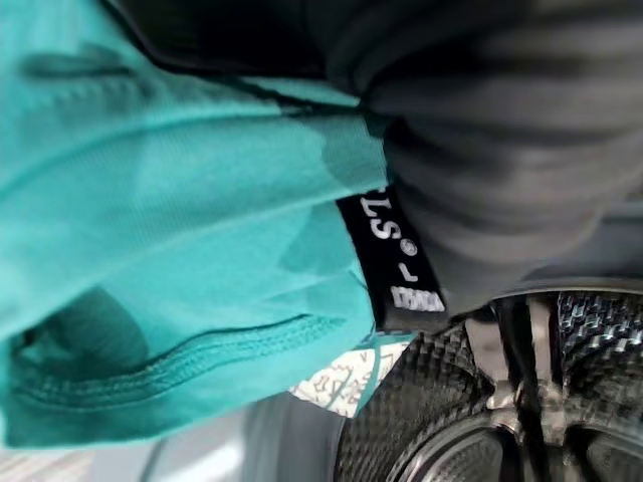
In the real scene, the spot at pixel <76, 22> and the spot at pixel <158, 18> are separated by 17 millimeters, point to point.
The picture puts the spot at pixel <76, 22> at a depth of 70 millimeters.
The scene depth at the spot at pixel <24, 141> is 65 millimeters.
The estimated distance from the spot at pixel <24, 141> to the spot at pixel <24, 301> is 35 millimeters.
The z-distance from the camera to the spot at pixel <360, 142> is 75 millimeters.
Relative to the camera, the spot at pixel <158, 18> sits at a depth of 74 millimeters.
